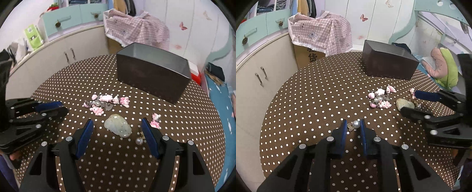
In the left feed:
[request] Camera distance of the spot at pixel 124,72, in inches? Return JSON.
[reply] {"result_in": 7.0}
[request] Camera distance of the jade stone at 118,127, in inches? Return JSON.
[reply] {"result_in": 5.1}
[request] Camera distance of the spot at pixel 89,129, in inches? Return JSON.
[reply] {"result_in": 3.9}
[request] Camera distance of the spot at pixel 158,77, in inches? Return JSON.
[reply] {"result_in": 5.5}
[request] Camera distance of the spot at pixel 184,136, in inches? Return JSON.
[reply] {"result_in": 4.5}
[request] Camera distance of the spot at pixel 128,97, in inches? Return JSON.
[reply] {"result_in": 6.9}
